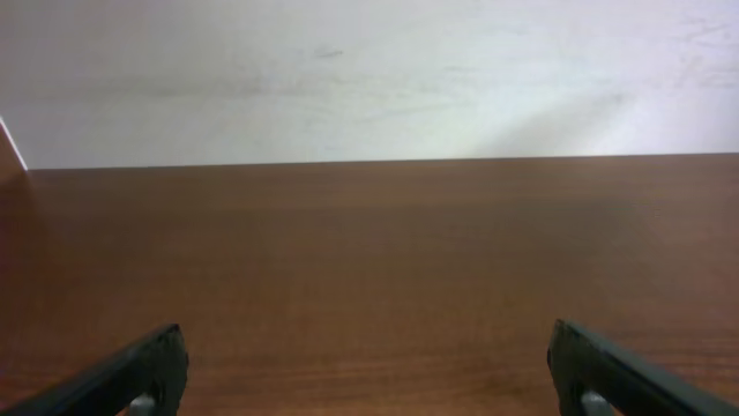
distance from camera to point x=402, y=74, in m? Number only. 0.563
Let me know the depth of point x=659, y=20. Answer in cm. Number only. 53.4
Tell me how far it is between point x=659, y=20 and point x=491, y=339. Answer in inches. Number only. 21.4
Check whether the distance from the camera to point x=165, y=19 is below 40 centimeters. no
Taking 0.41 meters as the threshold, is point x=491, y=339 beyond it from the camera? no
